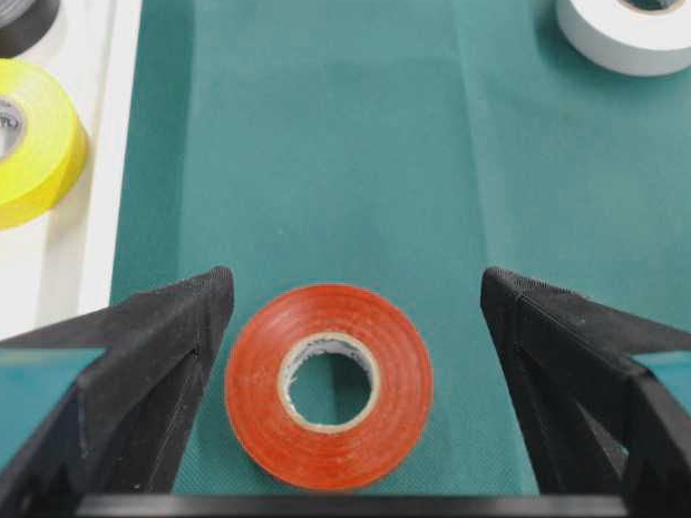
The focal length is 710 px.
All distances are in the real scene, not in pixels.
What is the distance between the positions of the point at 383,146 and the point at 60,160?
0.441 ft

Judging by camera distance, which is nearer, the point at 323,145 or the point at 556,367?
the point at 556,367

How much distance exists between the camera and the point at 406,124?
0.315 metres

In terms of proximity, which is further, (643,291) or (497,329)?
(643,291)

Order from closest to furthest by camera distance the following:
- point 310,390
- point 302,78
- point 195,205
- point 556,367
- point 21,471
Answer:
point 21,471, point 556,367, point 310,390, point 195,205, point 302,78

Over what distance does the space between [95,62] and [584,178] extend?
226 mm

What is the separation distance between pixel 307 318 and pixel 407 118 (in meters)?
0.112

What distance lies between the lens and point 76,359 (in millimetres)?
102

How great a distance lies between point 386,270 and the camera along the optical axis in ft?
0.937

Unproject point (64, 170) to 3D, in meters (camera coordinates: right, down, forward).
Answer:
(-0.115, -0.036, 0.289)

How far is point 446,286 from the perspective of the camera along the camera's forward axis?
0.283 m

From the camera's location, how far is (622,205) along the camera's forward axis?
0.299 m

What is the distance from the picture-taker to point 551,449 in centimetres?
12.8

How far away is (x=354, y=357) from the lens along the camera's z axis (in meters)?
0.262

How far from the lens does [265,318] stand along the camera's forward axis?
10.06 inches

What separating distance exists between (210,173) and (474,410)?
0.481ft

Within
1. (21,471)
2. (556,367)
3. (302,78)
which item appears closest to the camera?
(21,471)

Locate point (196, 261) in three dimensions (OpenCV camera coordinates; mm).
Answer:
(-60, 1, 286)

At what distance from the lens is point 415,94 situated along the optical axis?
322 millimetres

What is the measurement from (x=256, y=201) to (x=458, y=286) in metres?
0.091

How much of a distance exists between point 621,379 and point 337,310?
0.164m

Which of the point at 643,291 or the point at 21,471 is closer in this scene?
the point at 21,471

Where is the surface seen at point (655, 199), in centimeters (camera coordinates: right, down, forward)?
(13.1, -2.5, 30.1)
